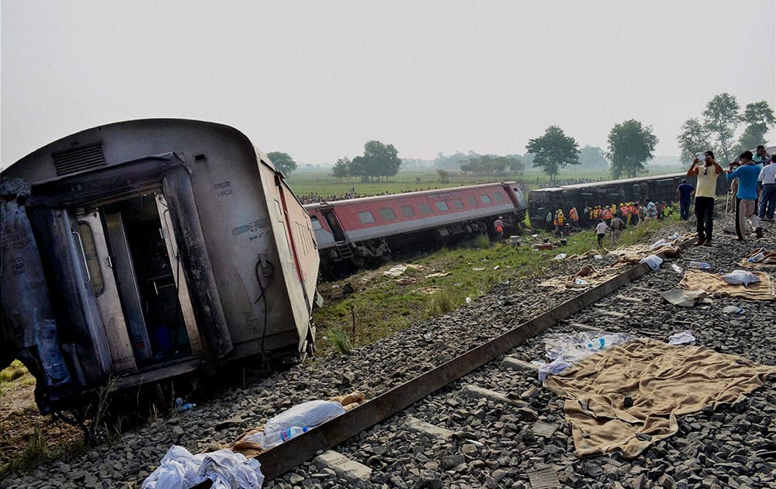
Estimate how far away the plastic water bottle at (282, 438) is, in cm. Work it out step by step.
Edges: (262, 448), (309, 427)
Real size ≈ 40.1 cm
Apparent size = sqrt((309 - 262)^2 + (448 - 427)^2) = 51 px
Focal length ≈ 470 px
Depth = focal length * real size / apparent size = 470 * 40.1 / 51 = 369.5 cm
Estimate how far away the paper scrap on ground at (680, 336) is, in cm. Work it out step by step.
Edges: (668, 342), (693, 335)
Real size ≈ 26.4 cm
Apparent size = sqrt((693 - 668)^2 + (342 - 335)^2) = 26 px
Depth = focal length * real size / apparent size = 470 * 26.4 / 26 = 477.2 cm
